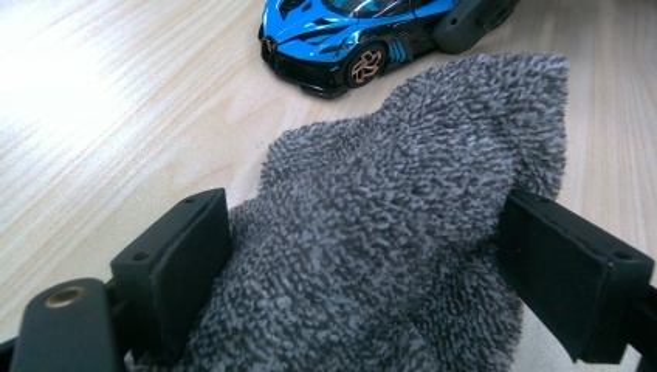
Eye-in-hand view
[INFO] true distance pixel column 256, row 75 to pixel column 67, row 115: 8.3 centimetres
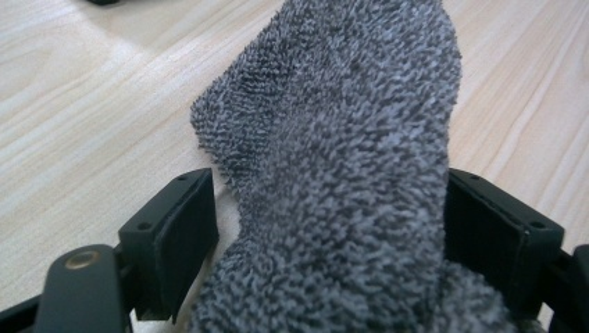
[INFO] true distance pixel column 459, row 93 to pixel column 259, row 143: 10.5 centimetres
